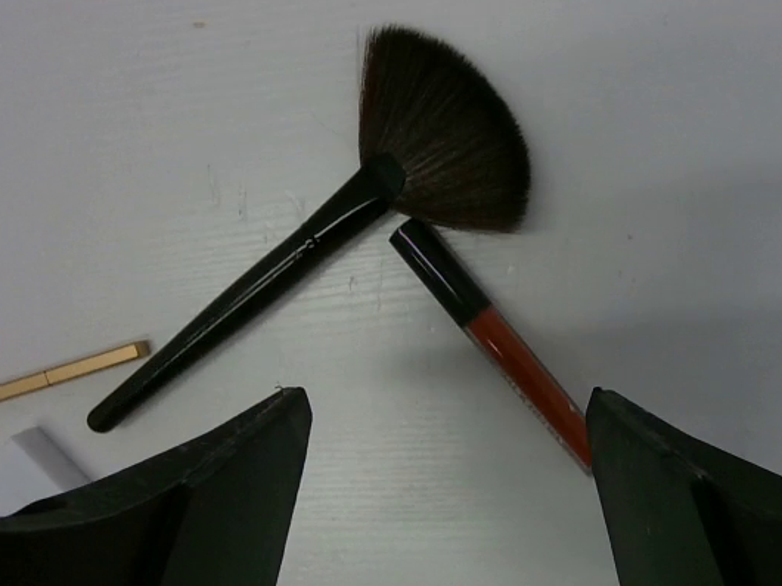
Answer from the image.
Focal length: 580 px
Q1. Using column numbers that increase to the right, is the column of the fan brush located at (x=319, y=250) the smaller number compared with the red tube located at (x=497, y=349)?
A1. Yes

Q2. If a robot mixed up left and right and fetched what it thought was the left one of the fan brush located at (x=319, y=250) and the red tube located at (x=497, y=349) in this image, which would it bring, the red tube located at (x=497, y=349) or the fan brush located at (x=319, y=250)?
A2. The red tube

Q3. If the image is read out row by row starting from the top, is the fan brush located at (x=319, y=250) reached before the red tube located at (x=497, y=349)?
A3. Yes

